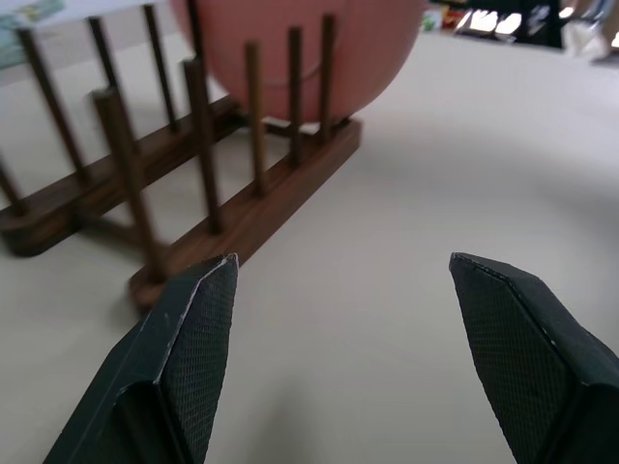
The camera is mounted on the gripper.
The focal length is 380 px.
quick check: the spot at pixel 345,103 or the spot at pixel 191,369 closer to cam? Answer: spot at pixel 191,369
Is the spot at pixel 68,130 more distant from the camera than 40 centimetres? Answer: No.
At what distance from the camera does the spot at pixel 544,363 appear (centimetres)? Answer: 6.4
For the spot at pixel 292,406 and the spot at pixel 43,237, whose distance to the camera is larger? Answer: spot at pixel 43,237
how far the spot at pixel 68,130 from the spot at pixel 43,237
Give it in centimetres. Answer: 6.1
What's the depth of the spot at pixel 166,181 in this frame (centimetres)? Answer: 26.0
Find the real distance, not the image one, between the spot at pixel 345,103 and the spot at pixel 191,369. Give it in centimetres. Answer: 22.5
What's the straight distance from the spot at pixel 544,363 over to the spot at pixel 166,181 (centimetres)? Answer: 24.7
